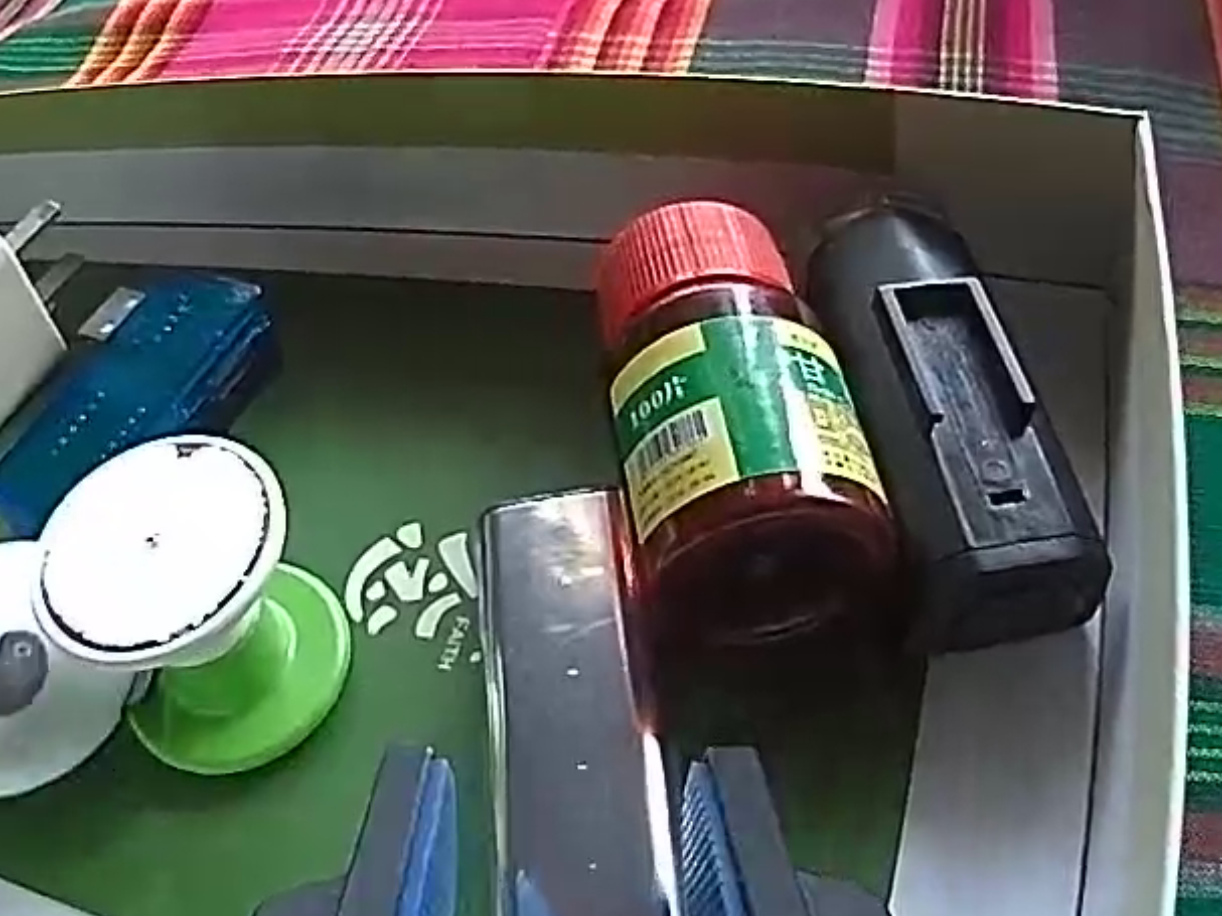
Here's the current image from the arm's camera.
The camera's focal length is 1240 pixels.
the red-capped bottle at (747, 476) width estimate	1.1 in
